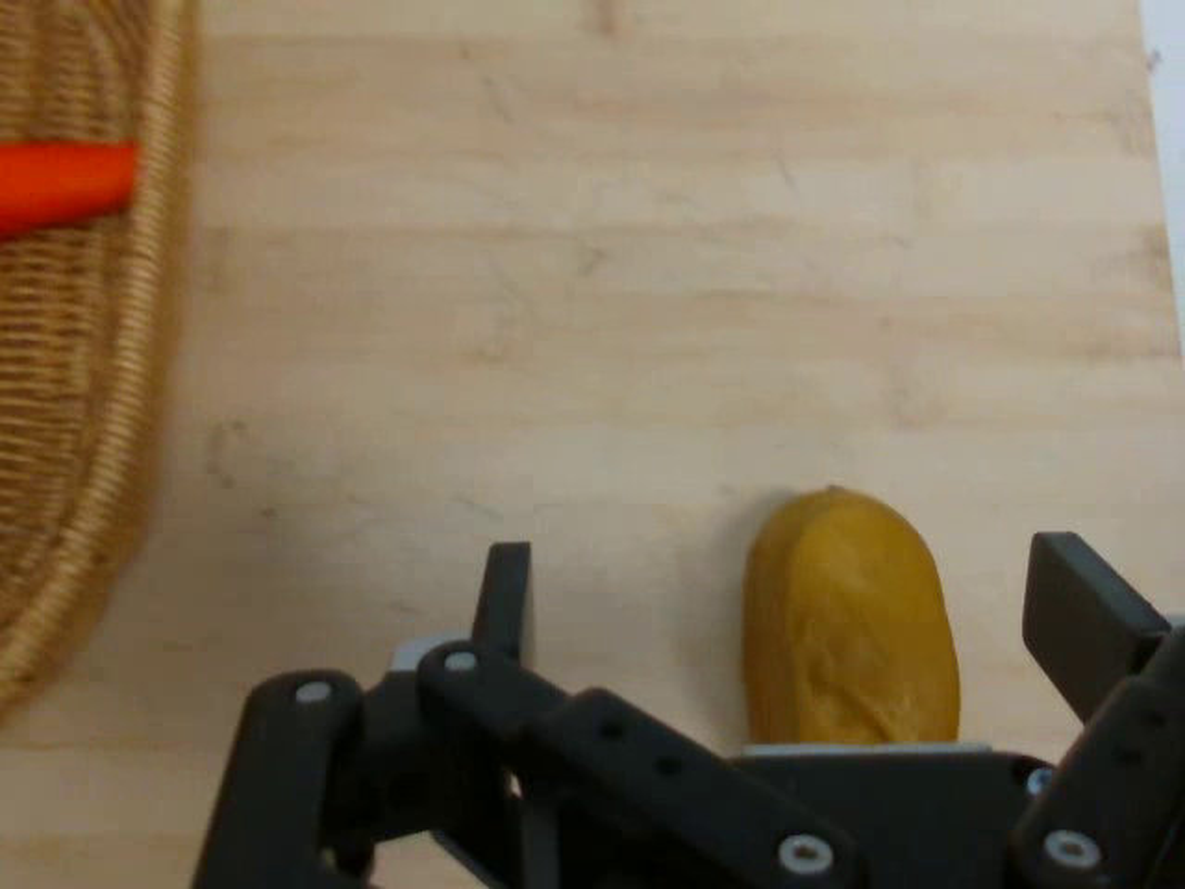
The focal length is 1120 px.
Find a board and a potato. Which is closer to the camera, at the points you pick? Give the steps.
Board: at (648, 276), depth ~ 37.0 cm
Potato: at (852, 623), depth ~ 28.3 cm
Compare the depths: 28.3 < 37.0
Answer: potato
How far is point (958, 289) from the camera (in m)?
0.37
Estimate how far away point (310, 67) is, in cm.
39.3
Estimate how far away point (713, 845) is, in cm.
9.6
